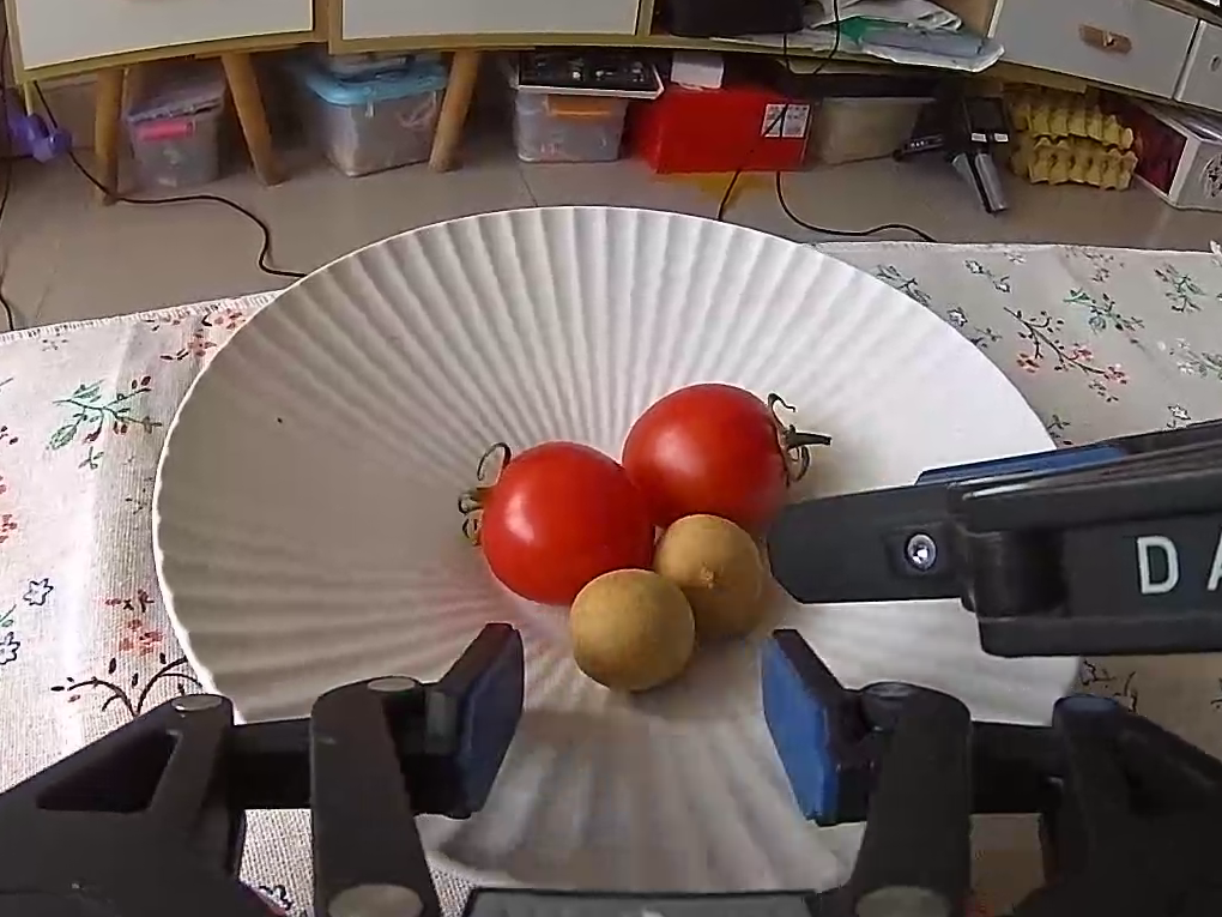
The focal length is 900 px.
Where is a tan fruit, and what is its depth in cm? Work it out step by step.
Location: (631, 626)
Edges: (570, 630), (695, 630)
Size in the image = 695 - 570 = 125 px
True size ~ 2.4 cm
Distance from the camera = focal length * true size / size in the image = 900 * 2.4 / 125 = 17.3 cm
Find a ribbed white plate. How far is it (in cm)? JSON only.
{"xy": [319, 458], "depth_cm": 19.8}
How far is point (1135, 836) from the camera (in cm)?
6.2
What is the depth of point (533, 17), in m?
0.952
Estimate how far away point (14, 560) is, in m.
0.190
